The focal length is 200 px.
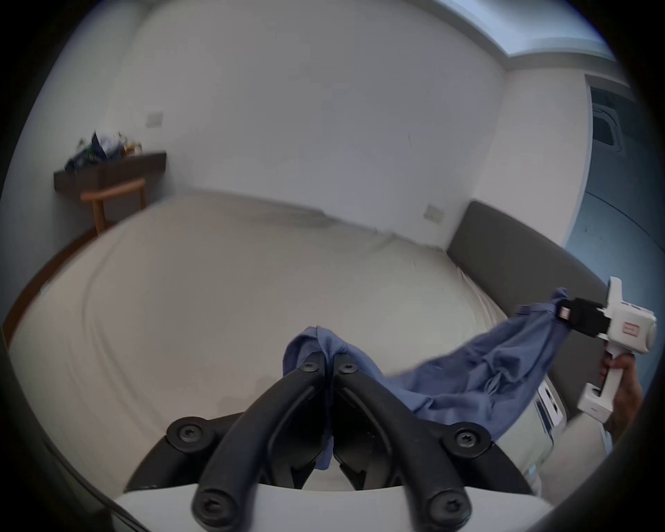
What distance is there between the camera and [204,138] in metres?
0.926

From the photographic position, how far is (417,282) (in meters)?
0.863

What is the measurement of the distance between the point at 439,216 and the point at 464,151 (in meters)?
0.557

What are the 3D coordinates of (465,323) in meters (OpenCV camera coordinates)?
(0.547, 0.233, 0.676)

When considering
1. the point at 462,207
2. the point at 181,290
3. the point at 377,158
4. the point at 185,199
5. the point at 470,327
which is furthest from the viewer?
the point at 462,207

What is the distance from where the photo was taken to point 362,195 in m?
1.246

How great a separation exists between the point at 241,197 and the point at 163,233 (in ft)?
2.136

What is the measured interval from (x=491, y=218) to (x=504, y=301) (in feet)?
1.855

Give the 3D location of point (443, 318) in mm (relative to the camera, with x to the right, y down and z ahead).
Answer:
(427, 197, 671)

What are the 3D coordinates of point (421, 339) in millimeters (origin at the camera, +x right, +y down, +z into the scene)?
(270, 221, 538)

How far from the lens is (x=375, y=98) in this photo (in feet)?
2.972

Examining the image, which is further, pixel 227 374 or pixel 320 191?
pixel 320 191

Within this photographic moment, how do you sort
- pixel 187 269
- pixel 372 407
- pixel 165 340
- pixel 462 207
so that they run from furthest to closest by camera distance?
pixel 462 207 > pixel 187 269 > pixel 165 340 > pixel 372 407

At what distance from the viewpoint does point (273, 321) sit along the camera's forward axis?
451 millimetres

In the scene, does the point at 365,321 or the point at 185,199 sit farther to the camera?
the point at 185,199

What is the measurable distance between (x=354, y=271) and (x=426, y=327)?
0.342m

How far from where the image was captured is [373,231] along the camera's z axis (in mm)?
1314

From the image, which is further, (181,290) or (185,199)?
(185,199)

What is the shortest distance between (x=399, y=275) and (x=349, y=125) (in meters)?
0.927

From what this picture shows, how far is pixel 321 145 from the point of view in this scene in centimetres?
105.5

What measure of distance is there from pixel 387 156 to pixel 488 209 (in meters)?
0.793

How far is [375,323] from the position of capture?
552 millimetres

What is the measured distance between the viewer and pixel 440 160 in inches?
44.32
